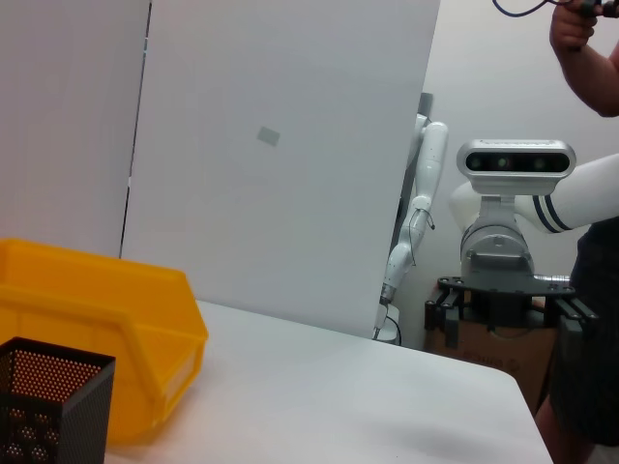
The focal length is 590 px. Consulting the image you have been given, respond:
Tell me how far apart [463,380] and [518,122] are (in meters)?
2.17

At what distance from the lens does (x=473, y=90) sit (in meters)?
2.65

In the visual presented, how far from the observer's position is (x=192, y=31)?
2.745 ft

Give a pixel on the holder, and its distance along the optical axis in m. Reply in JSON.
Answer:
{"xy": [48, 406], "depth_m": 0.321}

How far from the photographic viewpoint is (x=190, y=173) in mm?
871

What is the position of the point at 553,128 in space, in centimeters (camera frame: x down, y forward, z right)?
(-47.5, 264.4, 111.4)

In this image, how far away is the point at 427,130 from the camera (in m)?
2.32

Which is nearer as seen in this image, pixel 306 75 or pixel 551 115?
pixel 306 75

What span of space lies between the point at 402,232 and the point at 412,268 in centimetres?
70.9

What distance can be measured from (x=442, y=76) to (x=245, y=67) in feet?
6.57

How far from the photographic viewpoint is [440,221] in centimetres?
289.1

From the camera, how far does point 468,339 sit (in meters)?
2.58

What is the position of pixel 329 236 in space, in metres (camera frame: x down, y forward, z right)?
(0.002, 0.856, 0.038)

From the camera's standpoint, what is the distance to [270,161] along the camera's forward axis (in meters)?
0.85

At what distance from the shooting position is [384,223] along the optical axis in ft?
2.77

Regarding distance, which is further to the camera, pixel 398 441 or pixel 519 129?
pixel 519 129

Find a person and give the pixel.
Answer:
(589,242)

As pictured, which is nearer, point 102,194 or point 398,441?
point 398,441

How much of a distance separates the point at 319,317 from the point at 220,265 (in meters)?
0.17

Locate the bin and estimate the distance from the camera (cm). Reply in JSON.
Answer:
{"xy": [106, 324], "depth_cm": 45.1}
